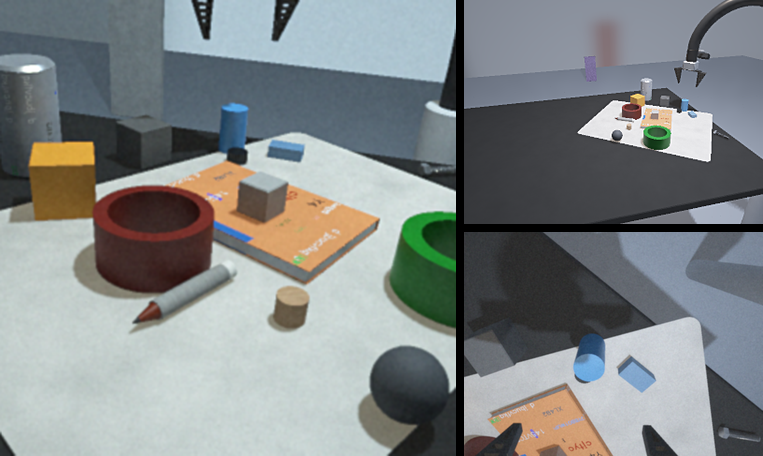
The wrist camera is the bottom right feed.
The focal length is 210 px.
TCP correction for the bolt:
Right: 21cm; down: 14cm.
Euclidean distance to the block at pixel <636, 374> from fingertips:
14cm.
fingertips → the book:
19cm.
